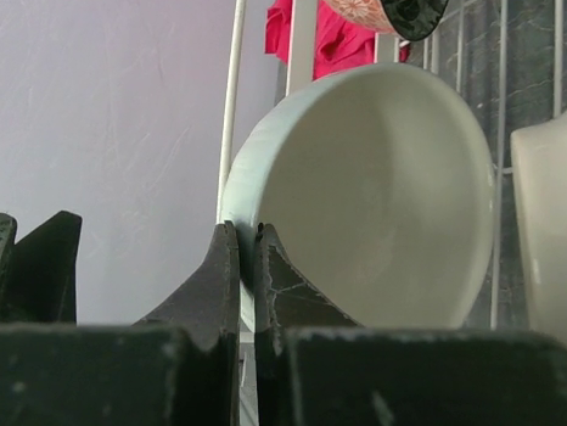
- Of the two, the spot at [63, 28] and the spot at [365, 80], which one is farther back?
= spot at [63, 28]
- From this vantage point, how far off is the spot at [414, 323]? (Unit: cm) Digits only.
= 19
- Give me the depth of the spot at [410, 205]. (Unit: cm) Digits only.
= 20
- Please report the distance between the lens and the spot at [10, 94]. (Unit: cm) Digits only.
= 56
- How far is the spot at [410, 205] away from the spot at [368, 17]? (Unit: cm) Digits only.
= 8
- The spot at [368, 17]: less than 10 centimeters from camera? (yes/no)
= No
